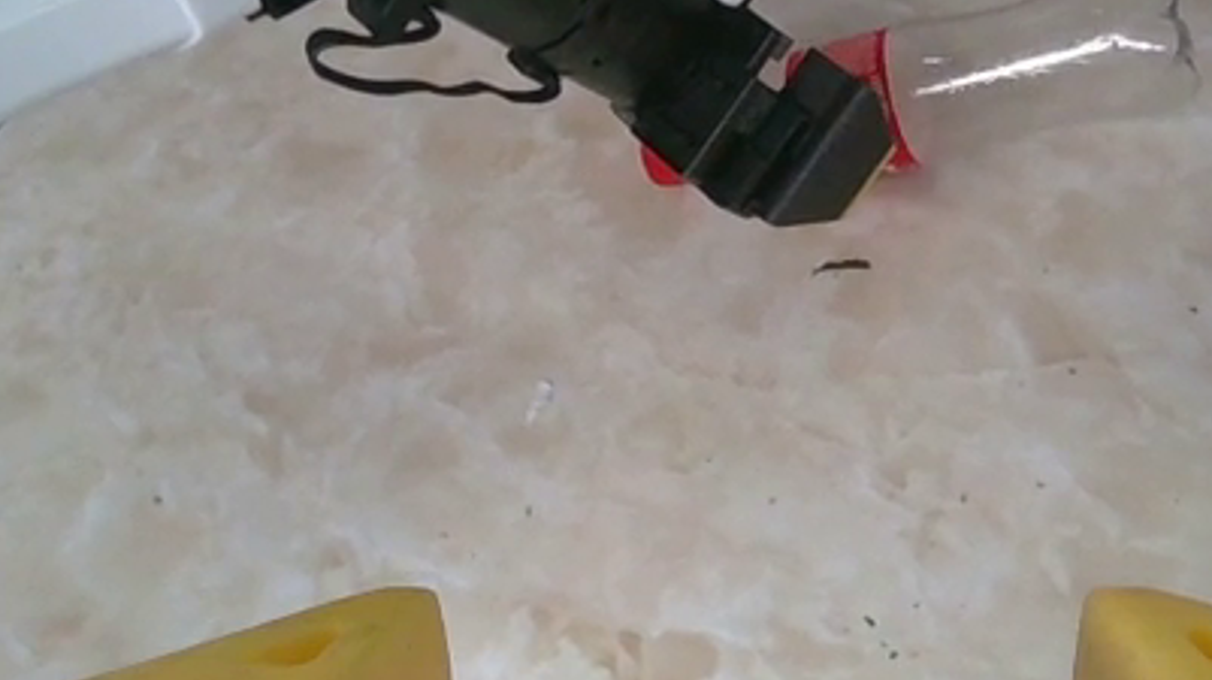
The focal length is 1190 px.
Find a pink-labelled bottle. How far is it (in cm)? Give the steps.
Position in the image: (1095, 49)
Opposite edges: (996, 7), (1025, 131)
Size in pixels = √((1025 - 996)² + (131 - 7)²) = 127 px
Real size ≈ 5.6 cm
Depth = focal length × real size / size in pixels = 1190 × 5.6 / 127 = 52.5 cm
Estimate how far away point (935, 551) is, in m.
0.435
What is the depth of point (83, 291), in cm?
59.2
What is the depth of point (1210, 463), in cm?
43.7
